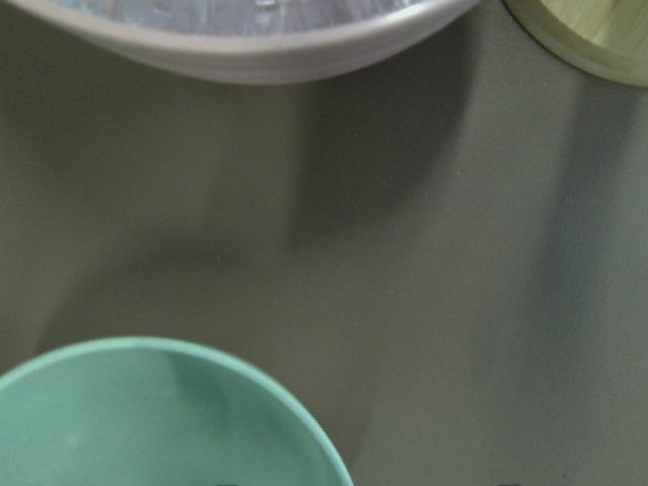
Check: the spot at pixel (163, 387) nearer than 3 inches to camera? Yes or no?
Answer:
no
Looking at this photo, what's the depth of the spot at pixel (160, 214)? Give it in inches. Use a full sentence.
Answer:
The spot at pixel (160, 214) appears at a camera distance of 7.4 inches.
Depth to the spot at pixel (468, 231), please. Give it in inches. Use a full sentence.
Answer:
The camera depth at the spot at pixel (468, 231) is 7.6 inches.
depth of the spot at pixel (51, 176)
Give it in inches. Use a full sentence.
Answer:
The distance from the camera to the spot at pixel (51, 176) is 7.4 inches.
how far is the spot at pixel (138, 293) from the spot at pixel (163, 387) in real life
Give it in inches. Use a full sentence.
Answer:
The estimated distance from the spot at pixel (138, 293) to the spot at pixel (163, 387) is 1.5 inches.
